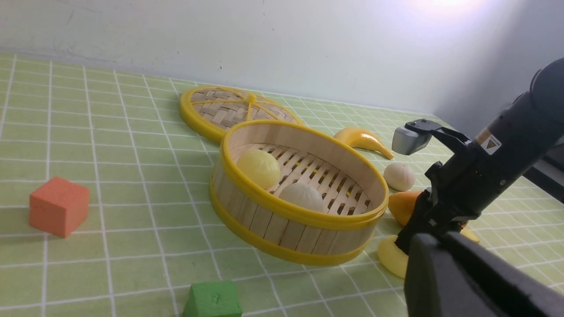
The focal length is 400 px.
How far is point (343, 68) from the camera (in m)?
0.93
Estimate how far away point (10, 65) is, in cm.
59.5
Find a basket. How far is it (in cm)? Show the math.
Position in the image: (312, 238)
Edge pixels: (218, 161), (374, 227)
Size in pixels = sqrt((374 - 218)^2 + (227 - 161)^2) = 169 px
Actual size: about 19.4 cm
Distance from the camera = focal length * actual size / size in pixels = 400 * 19.4 / 169 = 45.9 cm
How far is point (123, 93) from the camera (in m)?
0.64
